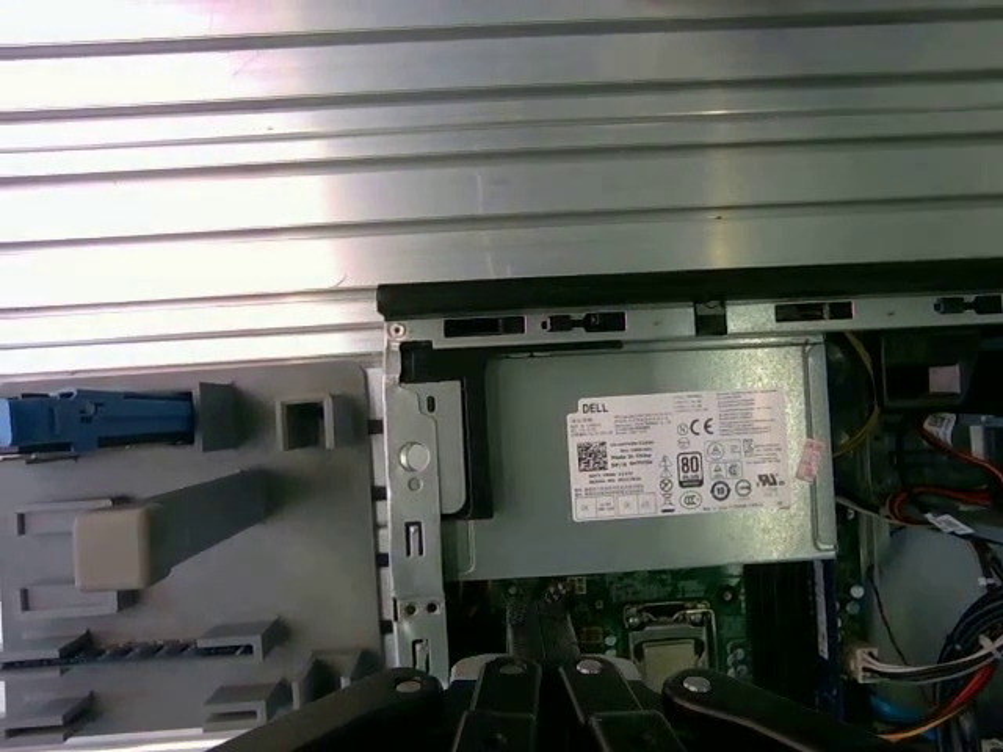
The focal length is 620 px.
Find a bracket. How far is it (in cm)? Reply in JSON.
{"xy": [94, 420], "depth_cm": 24.6}
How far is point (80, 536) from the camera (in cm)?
22.3
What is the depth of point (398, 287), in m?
0.201
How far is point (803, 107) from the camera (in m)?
0.380
